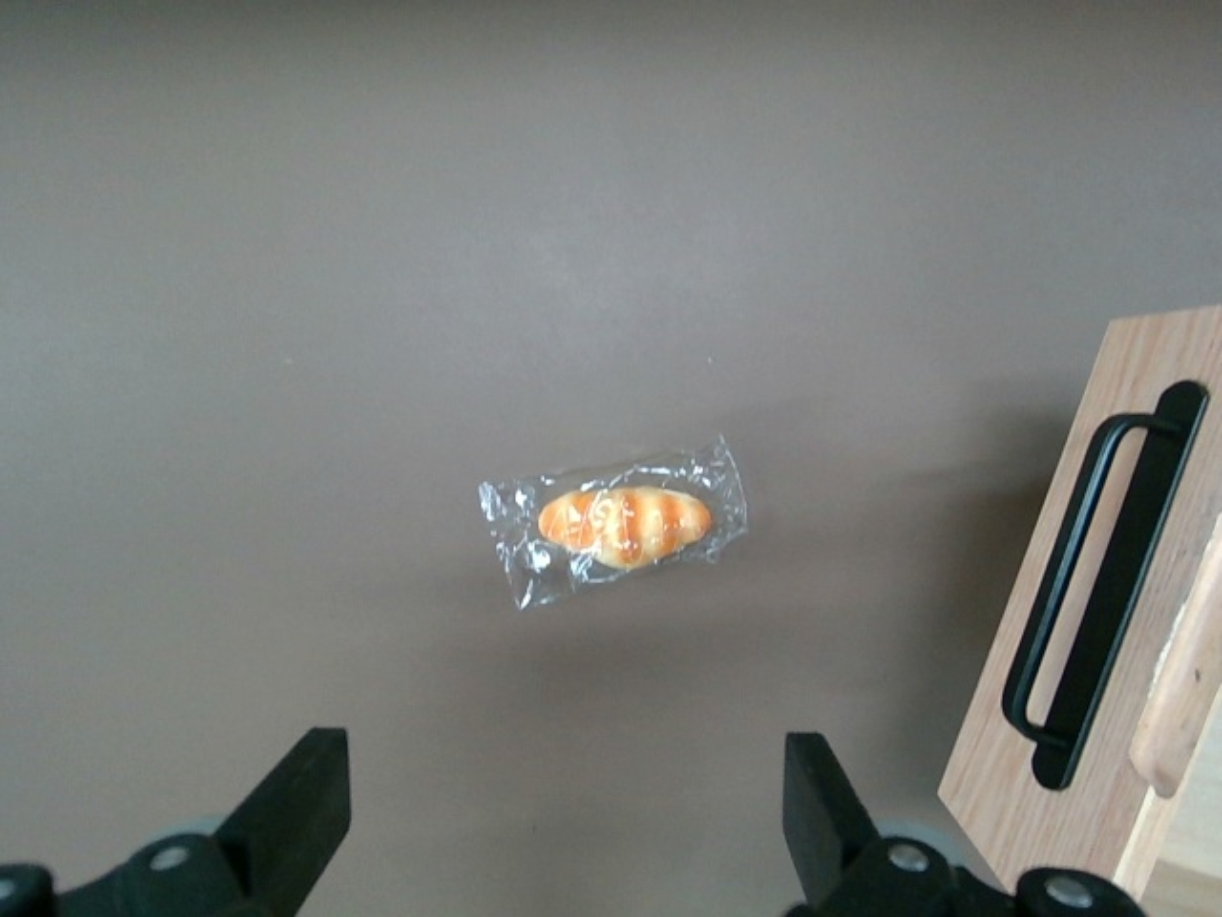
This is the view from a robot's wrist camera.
- Report the longest visible dimension of the handle near <1169, 428>. Use cm. Round it. Answer in a sentence.
- The span of the handle near <1169, 428> along its longest direction is 16 cm.
